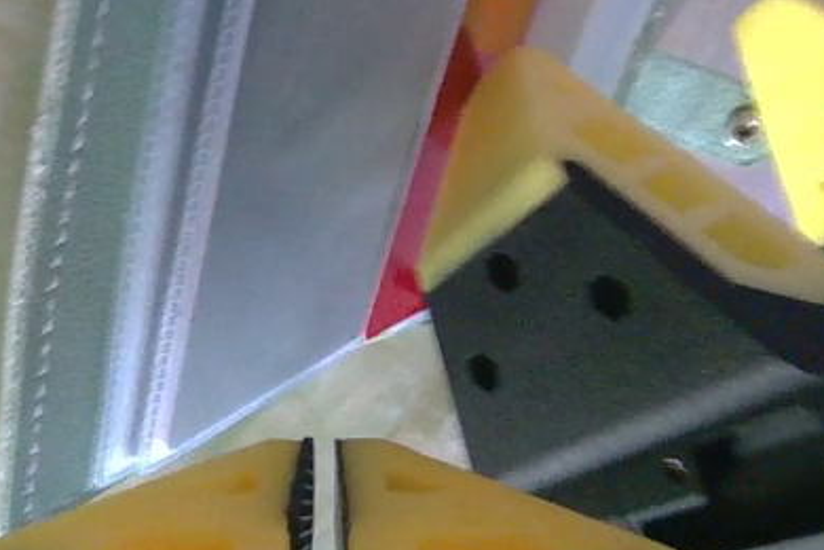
> Does the end effector need a leftward or rightward shift to align with the slate grey card holder @ x=140, y=34?
left
> How far does the TCP still need to travel forward to reach the level of the slate grey card holder @ x=140, y=34? (in mm) Roughly is fine. Just the number.
21
